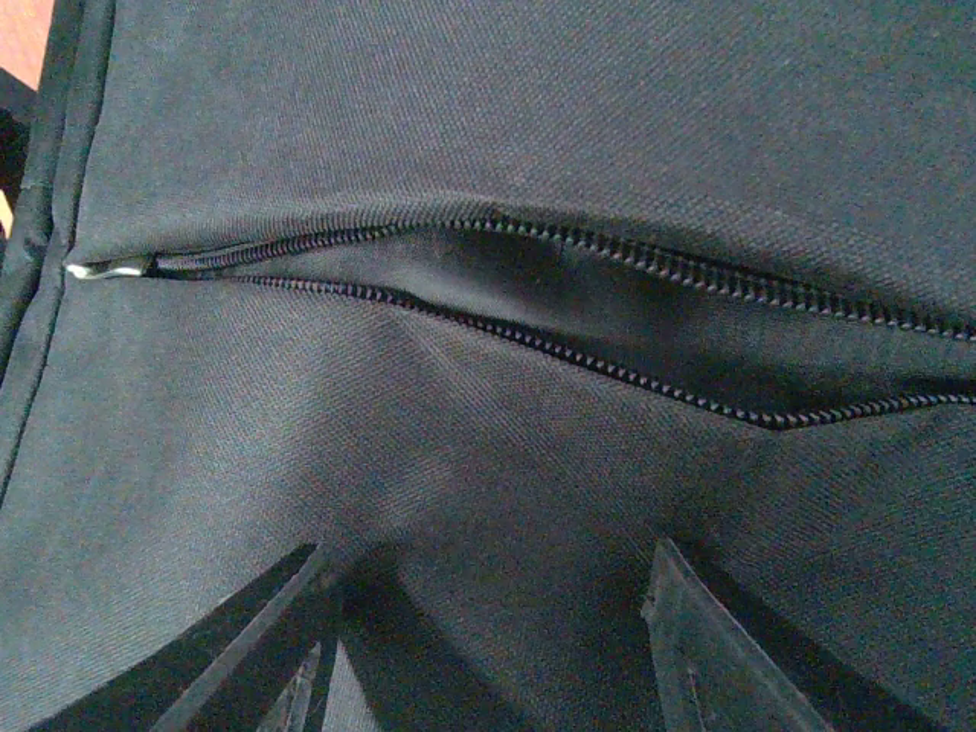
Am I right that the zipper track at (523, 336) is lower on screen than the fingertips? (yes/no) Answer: no
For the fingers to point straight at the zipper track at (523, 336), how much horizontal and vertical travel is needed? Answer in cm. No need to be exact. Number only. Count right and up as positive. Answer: 0, 3
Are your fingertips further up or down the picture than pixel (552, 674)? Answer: up
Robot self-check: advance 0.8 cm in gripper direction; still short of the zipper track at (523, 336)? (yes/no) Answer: yes
